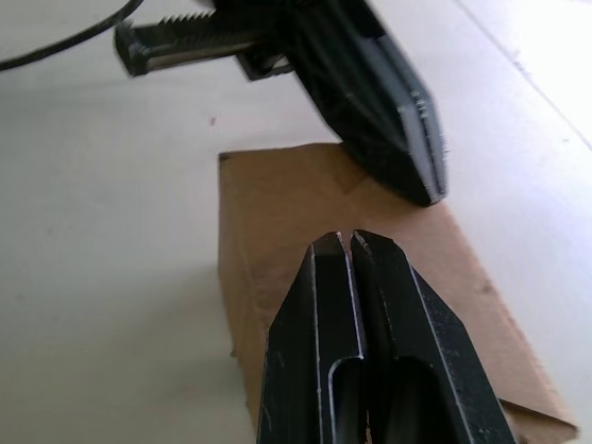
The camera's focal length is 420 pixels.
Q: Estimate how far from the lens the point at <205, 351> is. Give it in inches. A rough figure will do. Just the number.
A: 6
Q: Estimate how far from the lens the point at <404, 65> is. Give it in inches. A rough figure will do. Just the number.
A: 5
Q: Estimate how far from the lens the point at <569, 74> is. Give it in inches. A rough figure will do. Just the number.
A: 11
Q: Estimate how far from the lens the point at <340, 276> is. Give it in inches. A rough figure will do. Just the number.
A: 3
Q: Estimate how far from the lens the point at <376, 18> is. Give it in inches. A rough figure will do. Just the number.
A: 5
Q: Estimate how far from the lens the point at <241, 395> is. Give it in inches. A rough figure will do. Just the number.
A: 6
